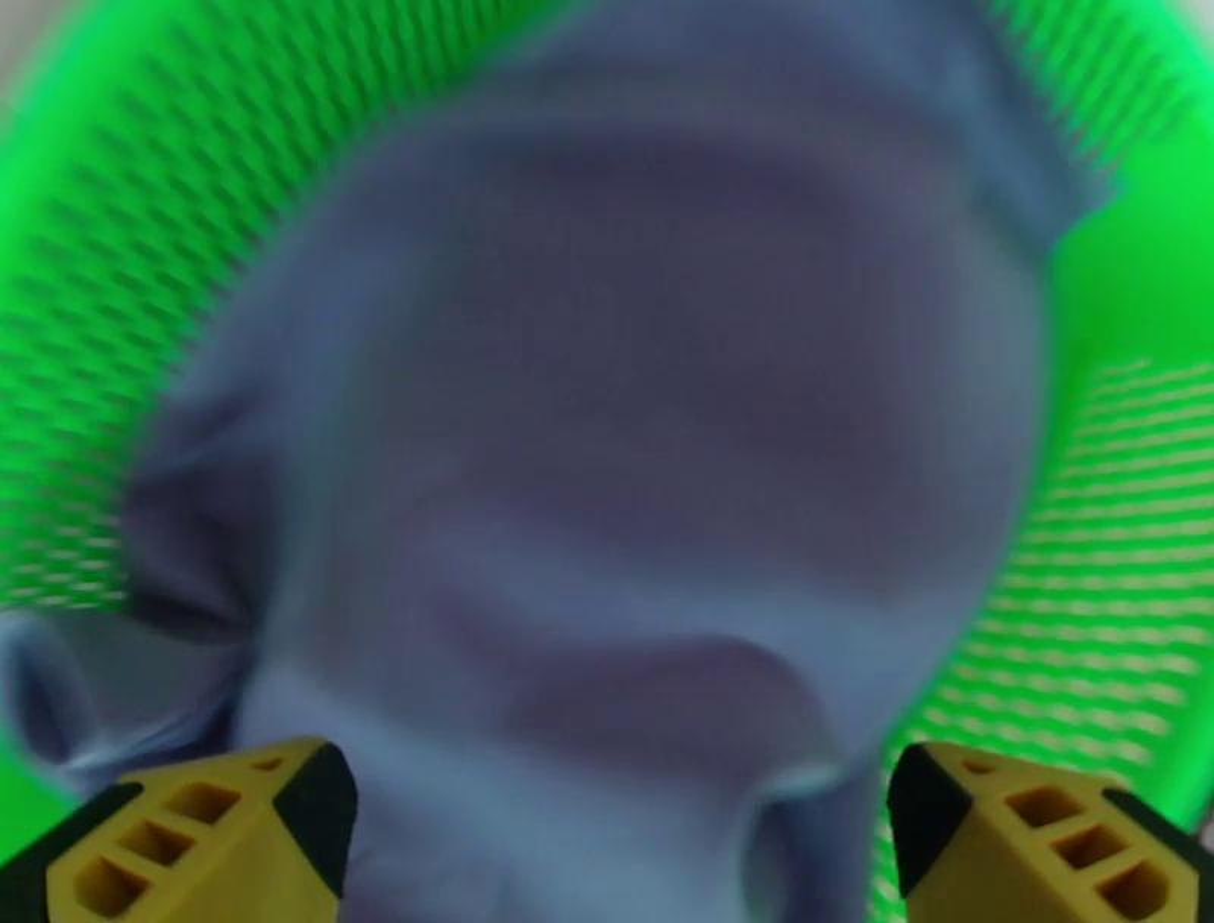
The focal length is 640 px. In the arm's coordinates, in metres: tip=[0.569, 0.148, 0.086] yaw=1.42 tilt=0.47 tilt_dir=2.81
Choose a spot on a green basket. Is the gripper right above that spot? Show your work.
Green basket: at (1123, 532)
Where the gripper would land: (603, 686)
Offset right in the picture ≈ 0.131 m
Offset up in the picture ≈ 0.034 m
Picture right, in the arm's axes = (cos(yaw), sin(yaw)) = (cos(1.42), sin(1.42)) = (0.150, 0.989)
Picture up, in the arm's axes = (-sin(yaw), cos(yaw)) = (-0.989, 0.150)
Move = offset right × picture right + offset up × picture up = 0.131 × (0.150, 0.989) + 0.034 × (-0.989, 0.150) = (-0.014, 0.135) m
Goal = tip + move = (0.569, 0.148) + (-0.014, 0.135) = (0.555, 0.283) m
Distance to move = √((-0.014)² + 0.135²) = 0.136 m
Lined up (within 0.02 m)? 0.136 ≥ 0.02, so no
